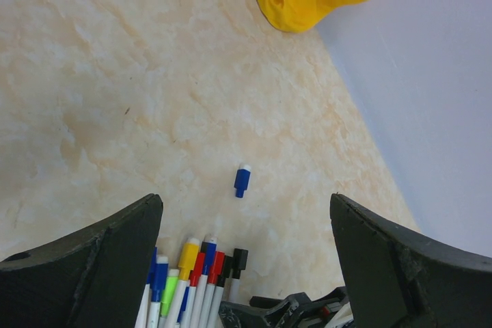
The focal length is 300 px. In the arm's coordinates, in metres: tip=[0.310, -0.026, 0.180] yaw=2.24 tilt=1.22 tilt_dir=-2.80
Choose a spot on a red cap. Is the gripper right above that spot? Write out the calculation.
Red cap: pixel (194, 277)
Where the gripper would land: (123, 215)
Error right in the image ≈ 0.072 m
Error up in the image ≈ -0.058 m
Image right, in the arm's axes = (cos(yaw), sin(yaw)) = (cos(2.24), sin(2.24)) = (-0.620, 0.784)
Image up, in the arm's axes = (-sin(yaw), cos(yaw)) = (-0.784, -0.620)
Move = error right · image right + error up · image up = 0.072 · (-0.620, 0.784) + (-0.058) · (-0.784, -0.620) = (0.001, 0.092) m
Target = tip + move = (0.310, -0.026) + (0.001, 0.092) = (0.311, 0.066) m
Length of the move = √(0.001² + 0.092²) = 0.092 m
Lined up (within 0.02 m)? 0.092 ≥ 0.02, so no
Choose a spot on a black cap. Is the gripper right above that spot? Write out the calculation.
Black cap: pixel (240, 253)
Where the gripper would land: (123, 215)
Error right in the image ≈ 0.130 m
Error up in the image ≈ -0.038 m
Image right, in the arm's axes = (cos(yaw), sin(yaw)) = (cos(2.24), sin(2.24)) = (-0.620, 0.784)
Image up, in the arm's axes = (-sin(yaw), cos(yaw)) = (-0.784, -0.620)
Move = error right · image right + error up · image up = 0.130 · (-0.620, 0.784) + (-0.038) · (-0.784, -0.620) = (-0.051, 0.125) m
Target = tip + move = (0.310, -0.026) + (-0.051, 0.125) = (0.259, 0.099) m
Length of the move = √((-0.051)² + 0.125²) = 0.135 m
Lined up (within 0.02 m)? 0.135 ≥ 0.02, so no
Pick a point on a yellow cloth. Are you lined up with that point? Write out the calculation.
Yellow cloth: pixel (293, 15)
Where the gripper would land: (123, 215)
Error right in the image ≈ 0.202 m
Error up in the image ≈ 0.297 m
Image right, in the arm's axes = (cos(yaw), sin(yaw)) = (cos(2.24), sin(2.24)) = (-0.620, 0.784)
Image up, in the arm's axes = (-sin(yaw), cos(yaw)) = (-0.784, -0.620)
Move = error right · image right + error up · image up = 0.202 · (-0.620, 0.784) + 0.297 · (-0.784, -0.620) = (-0.358, -0.026) m
Target = tip + move = (0.310, -0.026) + (-0.358, -0.026) = (-0.048, -0.052) m
Length of the move = √((-0.358)² + (-0.026)²) = 0.359 m
Lined up (within 0.02 m)? 0.359 ≥ 0.02, so no
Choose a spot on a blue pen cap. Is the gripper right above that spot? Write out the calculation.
Blue pen cap: pixel (158, 283)
Where the gripper would land: (123, 215)
Error right in the image ≈ 0.033 m
Error up in the image ≈ -0.061 m
Image right, in the arm's axes = (cos(yaw), sin(yaw)) = (cos(2.24), sin(2.24)) = (-0.620, 0.784)
Image up, in the arm's axes = (-sin(yaw), cos(yaw)) = (-0.784, -0.620)
Move = error right · image right + error up · image up = 0.033 · (-0.620, 0.784) + (-0.061) · (-0.784, -0.620) = (0.027, 0.064) m
Target = tip + move = (0.310, -0.026) + (0.027, 0.064) = (0.337, 0.038) m
Length of the move = √(0.027² + 0.064²) = 0.069 m
Lined up (within 0.02 m)? 0.069 ≥ 0.02, so no
